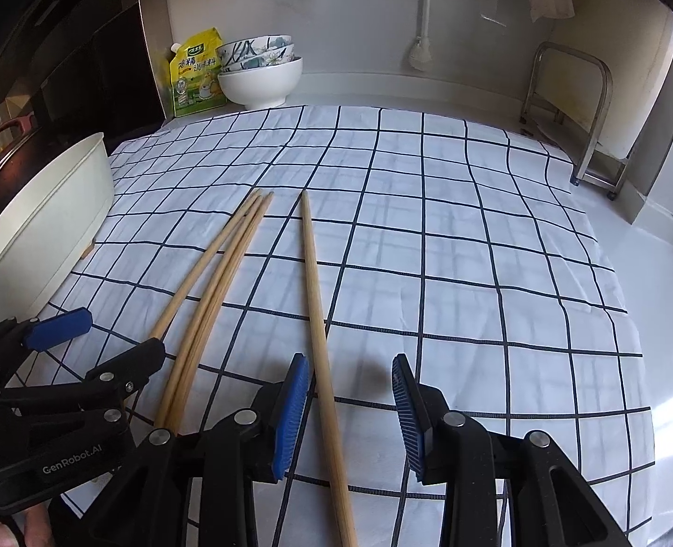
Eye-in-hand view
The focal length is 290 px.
How much distance separates the camera from the checked cloth seen at (441, 259)? -> ~17.1 centimeters.
Which object has the greater depth, the lone chopstick seen at (317, 315) or the point at (514, 174)? -> The point at (514, 174).
Looking at this photo, would you say the point at (333, 142) is nearer to the camera than the point at (379, 346)? Answer yes or no. -> No.
Which is further into the scene, the point at (480, 68) or the point at (110, 355)? -> The point at (480, 68).
What distance is the point at (316, 334) from the camera at? -> ~14.0 centimeters.
Camera-to-point at (349, 71) range? -> ~41.3 centimeters.
Kindly provide the distance between the checked cloth seen at (441, 259) and the lone chopstick seen at (317, 315). -> ~8.4 centimeters.
